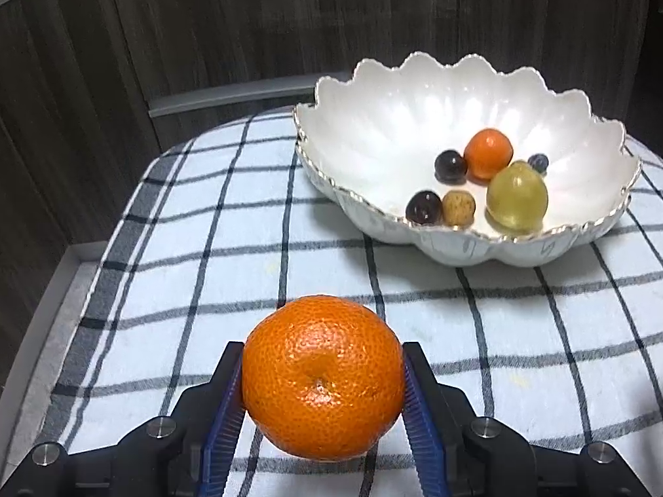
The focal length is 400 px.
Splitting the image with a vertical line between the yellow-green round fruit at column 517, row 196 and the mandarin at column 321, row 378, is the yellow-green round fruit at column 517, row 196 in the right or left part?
Right
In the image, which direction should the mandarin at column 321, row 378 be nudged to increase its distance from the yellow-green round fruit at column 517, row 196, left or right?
Left
